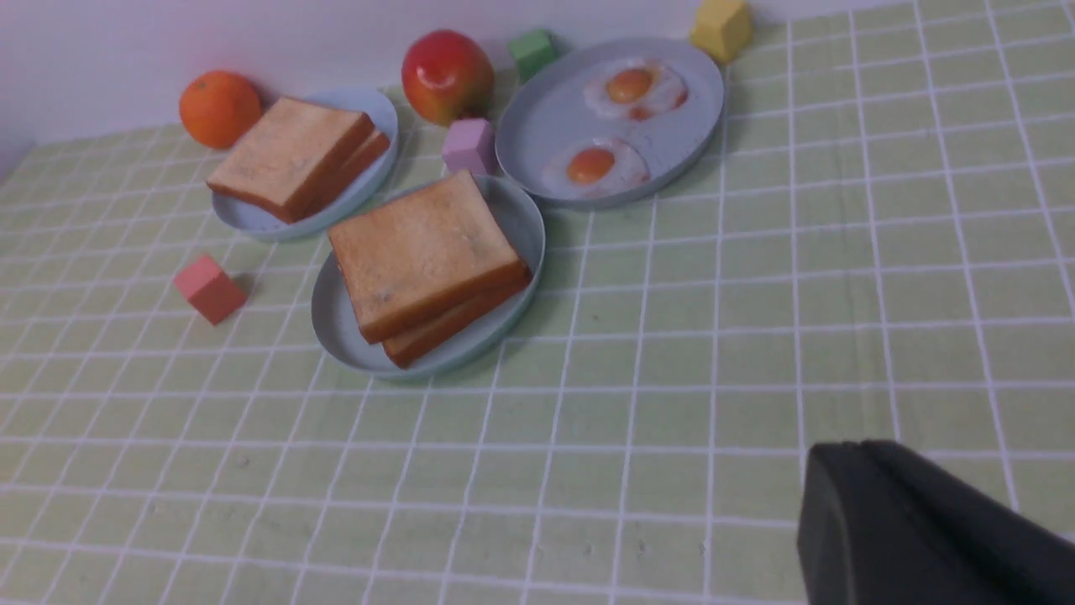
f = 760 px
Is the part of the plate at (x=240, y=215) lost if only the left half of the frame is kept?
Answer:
No.
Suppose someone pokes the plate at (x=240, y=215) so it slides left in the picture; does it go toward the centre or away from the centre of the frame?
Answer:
Away from the centre.
